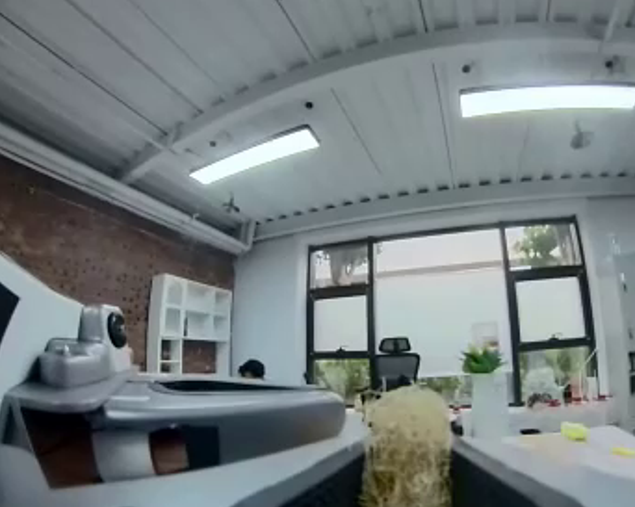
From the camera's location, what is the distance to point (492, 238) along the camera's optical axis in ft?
9.647

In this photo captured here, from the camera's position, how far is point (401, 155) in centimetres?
262.9

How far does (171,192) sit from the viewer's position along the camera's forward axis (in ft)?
11.495

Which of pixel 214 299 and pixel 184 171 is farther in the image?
pixel 214 299

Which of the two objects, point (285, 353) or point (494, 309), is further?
point (285, 353)

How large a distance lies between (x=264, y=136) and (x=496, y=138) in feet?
6.848

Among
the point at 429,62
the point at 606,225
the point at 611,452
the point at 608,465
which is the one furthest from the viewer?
the point at 606,225

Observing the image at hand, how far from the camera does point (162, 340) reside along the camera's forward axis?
3.110 meters

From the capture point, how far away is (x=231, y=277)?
14.131ft

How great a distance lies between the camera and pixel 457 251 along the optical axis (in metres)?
3.119

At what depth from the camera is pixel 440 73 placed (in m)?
1.711

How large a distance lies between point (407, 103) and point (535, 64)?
98.5 cm

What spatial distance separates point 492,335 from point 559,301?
1.083 meters

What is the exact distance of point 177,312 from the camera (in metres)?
3.184

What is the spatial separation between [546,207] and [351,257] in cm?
254.4

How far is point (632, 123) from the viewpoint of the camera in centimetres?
138.6

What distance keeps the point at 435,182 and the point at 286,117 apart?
5.573 feet

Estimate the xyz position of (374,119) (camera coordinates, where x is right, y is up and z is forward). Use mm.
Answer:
(413, 1126, 2264)

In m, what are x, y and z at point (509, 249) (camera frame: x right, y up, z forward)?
(2.227, 0.110, 2.788)

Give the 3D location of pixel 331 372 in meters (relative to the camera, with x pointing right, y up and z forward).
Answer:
(0.122, -1.539, 3.509)

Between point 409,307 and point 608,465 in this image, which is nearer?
point 608,465

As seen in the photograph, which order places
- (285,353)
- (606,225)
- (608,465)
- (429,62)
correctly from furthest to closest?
(285,353), (606,225), (429,62), (608,465)

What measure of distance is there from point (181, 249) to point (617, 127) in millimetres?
4901
